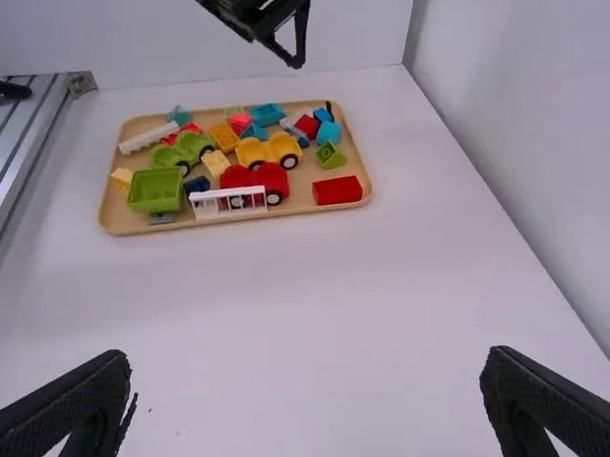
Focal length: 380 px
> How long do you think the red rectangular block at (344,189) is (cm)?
6.5 cm.
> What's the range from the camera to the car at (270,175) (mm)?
Depth: 522 mm.
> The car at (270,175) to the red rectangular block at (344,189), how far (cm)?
10.5 cm
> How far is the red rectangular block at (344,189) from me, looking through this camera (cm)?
51.5 cm.
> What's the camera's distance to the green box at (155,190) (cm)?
That's 50.4 cm.
